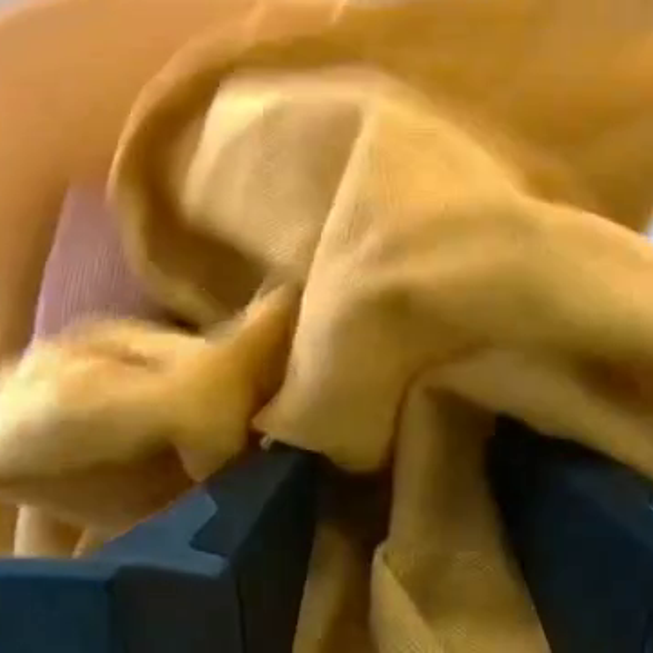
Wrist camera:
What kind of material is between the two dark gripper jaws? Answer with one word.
Fabric

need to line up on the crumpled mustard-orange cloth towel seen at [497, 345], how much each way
1 centimeter to the right, 3 centimeters up.

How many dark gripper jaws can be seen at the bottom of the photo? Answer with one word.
Two

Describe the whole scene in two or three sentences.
A bunched-up yellow-orange cloth fills most of the view, with some of it hanging down between two dark blue-black gripper jaws at the bottom. A patch of ribbed purple material shows on the left behind the cloth. Parts of the picture are blurry.

